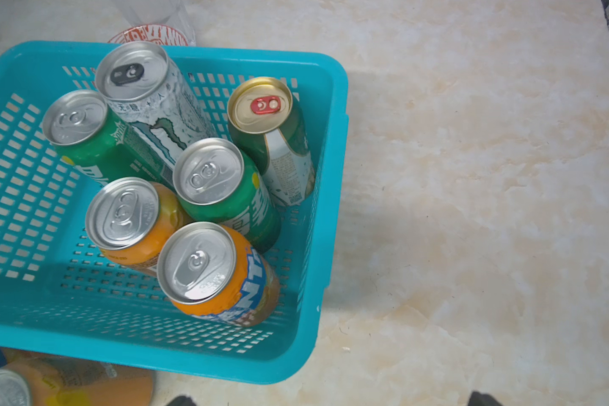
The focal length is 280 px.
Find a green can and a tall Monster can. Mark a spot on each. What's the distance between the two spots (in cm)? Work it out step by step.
Green can: at (221, 191), depth ≈ 20.6 cm
Tall Monster can: at (142, 87), depth ≈ 19.8 cm
Gap across the image ≈ 8.5 cm
Depth gap = 20.6 - 19.8 = 0.8 cm
Total distance = √(gap across the image² + depth gap²) = √(8.5² + 0.8²) = 8.5 cm
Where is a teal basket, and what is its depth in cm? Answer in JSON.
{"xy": [27, 289], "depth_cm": 28.8}
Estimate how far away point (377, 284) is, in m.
0.293
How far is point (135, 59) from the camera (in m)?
0.206
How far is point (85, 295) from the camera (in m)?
0.303
